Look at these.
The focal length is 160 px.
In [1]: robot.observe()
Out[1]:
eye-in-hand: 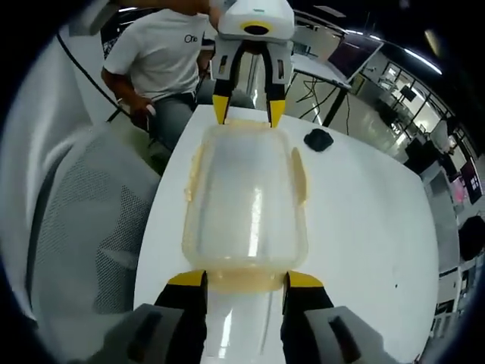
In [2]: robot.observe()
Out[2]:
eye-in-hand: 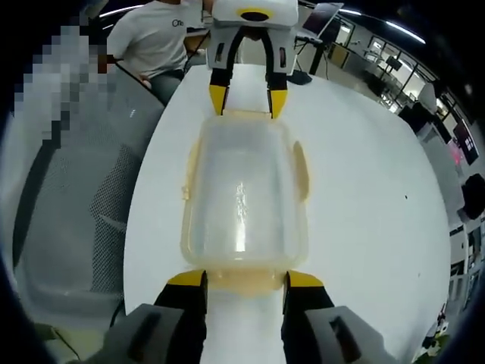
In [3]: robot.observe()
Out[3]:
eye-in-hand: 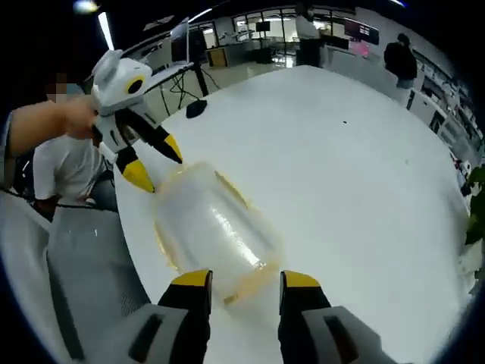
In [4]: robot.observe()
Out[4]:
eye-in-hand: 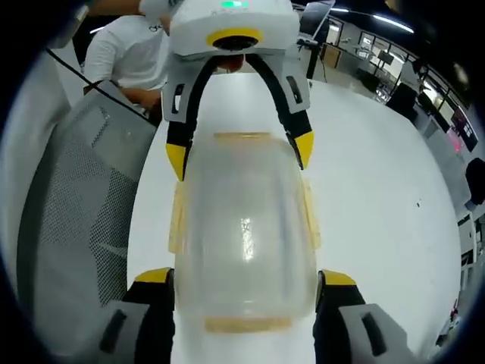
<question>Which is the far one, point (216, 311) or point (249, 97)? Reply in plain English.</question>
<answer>Point (249, 97) is the more distant one.</answer>
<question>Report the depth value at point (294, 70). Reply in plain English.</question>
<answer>About 10.3 cm from the camera.</answer>
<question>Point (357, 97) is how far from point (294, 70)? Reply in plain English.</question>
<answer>Looks like 57.7 cm.</answer>
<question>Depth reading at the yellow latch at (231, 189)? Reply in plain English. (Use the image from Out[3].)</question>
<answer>Looks like 27.7 cm.</answer>
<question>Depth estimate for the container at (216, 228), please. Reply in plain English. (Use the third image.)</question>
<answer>The camera is 24.2 cm from the container at (216, 228).</answer>
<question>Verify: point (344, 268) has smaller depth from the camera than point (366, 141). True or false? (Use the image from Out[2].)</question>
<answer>true</answer>
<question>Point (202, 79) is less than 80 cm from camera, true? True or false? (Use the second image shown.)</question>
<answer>true</answer>
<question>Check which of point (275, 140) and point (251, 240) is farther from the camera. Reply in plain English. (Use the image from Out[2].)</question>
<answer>I think point (275, 140).</answer>
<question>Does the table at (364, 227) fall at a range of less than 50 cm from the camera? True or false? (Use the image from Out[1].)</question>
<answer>true</answer>
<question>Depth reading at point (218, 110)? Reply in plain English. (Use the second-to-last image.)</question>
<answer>Maybe 45.7 cm.</answer>
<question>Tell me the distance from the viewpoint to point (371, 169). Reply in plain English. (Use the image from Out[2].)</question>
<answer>Point (371, 169) sits about 26.3 cm away.</answer>
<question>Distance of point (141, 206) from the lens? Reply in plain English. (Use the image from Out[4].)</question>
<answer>19.5 cm, roughly.</answer>
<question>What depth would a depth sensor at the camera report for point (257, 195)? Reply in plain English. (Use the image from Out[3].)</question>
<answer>Point (257, 195) sits about 26.3 cm away.</answer>
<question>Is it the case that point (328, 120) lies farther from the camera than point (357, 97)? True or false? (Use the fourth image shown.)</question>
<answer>false</answer>
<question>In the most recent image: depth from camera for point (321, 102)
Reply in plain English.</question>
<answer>About 34.6 cm.</answer>
